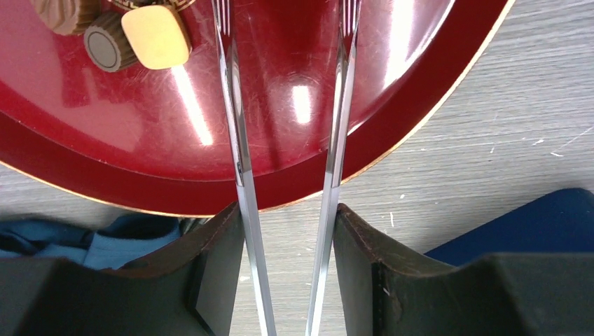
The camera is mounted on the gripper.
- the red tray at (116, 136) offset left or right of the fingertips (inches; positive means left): +4.2
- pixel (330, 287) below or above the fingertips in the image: below
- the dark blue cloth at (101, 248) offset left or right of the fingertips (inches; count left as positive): +5.4
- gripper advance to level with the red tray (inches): 2.2
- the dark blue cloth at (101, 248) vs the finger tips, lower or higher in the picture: lower
